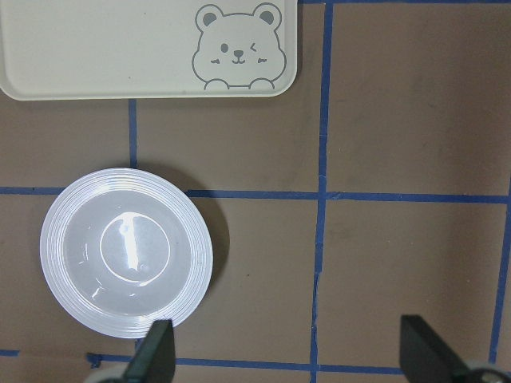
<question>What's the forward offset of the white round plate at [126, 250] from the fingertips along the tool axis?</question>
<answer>Roughly 33.2 centimeters</answer>
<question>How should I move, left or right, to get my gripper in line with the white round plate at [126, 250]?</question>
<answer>Left</answer>
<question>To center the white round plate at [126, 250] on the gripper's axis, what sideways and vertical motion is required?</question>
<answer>Left by 18.8 centimeters and down by 5.9 centimeters</answer>
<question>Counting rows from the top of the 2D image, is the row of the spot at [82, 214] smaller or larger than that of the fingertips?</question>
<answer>Smaller</answer>
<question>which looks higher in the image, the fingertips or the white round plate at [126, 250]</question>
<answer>The white round plate at [126, 250]</answer>
